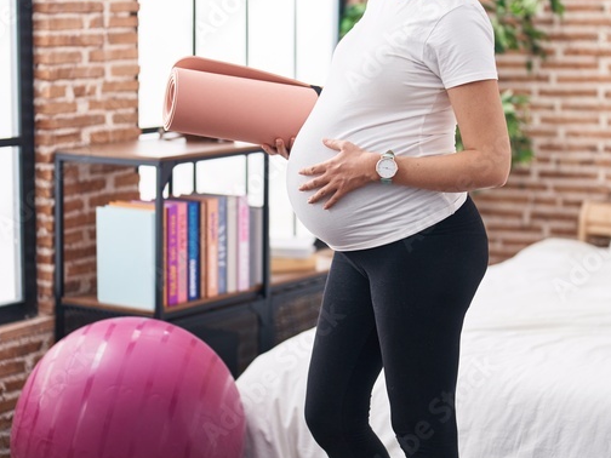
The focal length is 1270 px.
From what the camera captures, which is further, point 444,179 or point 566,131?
point 566,131

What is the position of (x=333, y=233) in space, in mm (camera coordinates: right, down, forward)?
(55, 8, 2451)

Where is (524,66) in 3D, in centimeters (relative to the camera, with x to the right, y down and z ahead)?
(95, -71, 550)

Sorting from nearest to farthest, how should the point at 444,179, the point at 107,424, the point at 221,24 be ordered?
the point at 444,179
the point at 107,424
the point at 221,24

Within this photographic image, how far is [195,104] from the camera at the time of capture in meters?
2.64

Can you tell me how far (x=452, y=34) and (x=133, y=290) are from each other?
1.71 m

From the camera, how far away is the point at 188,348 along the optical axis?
3256mm

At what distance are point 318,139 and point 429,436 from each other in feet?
2.02

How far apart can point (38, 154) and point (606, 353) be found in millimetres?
1759

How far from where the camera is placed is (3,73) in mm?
3767

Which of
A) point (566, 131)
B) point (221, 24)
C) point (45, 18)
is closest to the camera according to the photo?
point (45, 18)

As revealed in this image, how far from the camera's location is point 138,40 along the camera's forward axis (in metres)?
4.17

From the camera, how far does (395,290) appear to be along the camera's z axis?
2.39 metres

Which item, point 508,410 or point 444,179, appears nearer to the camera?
point 444,179

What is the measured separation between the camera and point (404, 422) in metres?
2.45

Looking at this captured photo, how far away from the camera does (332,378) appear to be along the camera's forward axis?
2557 mm

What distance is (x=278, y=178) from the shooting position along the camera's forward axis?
507cm

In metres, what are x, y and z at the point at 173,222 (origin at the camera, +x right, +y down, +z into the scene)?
(-0.38, -0.02, 3.73)

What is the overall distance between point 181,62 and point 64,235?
4.26ft

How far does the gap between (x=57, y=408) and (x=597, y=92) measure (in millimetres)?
3052

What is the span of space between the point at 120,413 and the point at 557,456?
1.05 meters

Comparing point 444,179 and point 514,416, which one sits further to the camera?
point 514,416

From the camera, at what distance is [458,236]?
2.42m
